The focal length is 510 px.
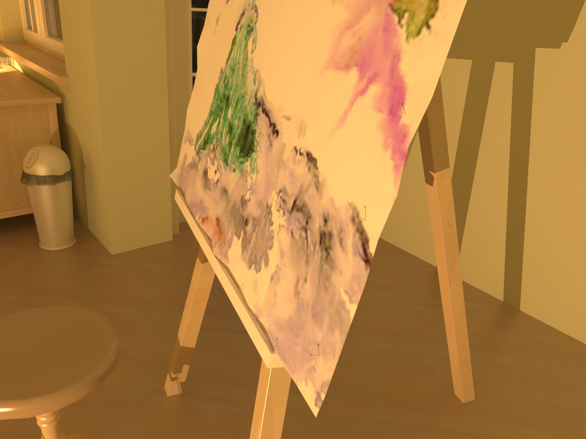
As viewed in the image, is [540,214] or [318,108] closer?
[318,108]

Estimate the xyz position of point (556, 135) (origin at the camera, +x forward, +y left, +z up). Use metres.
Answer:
(2.11, -1.10, 0.35)

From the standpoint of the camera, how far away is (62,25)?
8.25ft

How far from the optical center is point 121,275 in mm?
2458

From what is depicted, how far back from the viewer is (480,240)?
8.20ft

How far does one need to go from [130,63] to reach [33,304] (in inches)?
45.8

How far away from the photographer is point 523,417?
5.82 feet

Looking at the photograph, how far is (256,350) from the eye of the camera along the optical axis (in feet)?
6.59

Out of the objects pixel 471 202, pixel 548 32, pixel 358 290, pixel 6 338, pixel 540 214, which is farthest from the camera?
pixel 471 202

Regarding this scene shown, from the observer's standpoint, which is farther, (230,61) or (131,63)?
(131,63)

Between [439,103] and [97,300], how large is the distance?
1.71 meters

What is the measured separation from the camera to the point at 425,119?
4.15ft

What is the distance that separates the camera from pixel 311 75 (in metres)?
0.86

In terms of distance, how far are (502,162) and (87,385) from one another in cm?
198

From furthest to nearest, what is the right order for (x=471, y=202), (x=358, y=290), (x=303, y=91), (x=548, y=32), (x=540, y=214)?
1. (x=471, y=202)
2. (x=540, y=214)
3. (x=548, y=32)
4. (x=303, y=91)
5. (x=358, y=290)

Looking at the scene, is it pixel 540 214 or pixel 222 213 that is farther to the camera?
pixel 540 214

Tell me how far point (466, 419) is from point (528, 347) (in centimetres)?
58

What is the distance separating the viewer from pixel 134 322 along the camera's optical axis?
6.97ft

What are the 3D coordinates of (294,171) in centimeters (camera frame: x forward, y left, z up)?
(88, 0, 8)

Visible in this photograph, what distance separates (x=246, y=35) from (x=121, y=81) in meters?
1.39

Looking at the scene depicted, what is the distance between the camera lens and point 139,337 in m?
2.04

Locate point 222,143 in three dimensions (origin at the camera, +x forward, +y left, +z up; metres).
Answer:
(1.23, 0.17, 0.19)

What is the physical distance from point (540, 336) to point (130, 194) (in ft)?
6.71
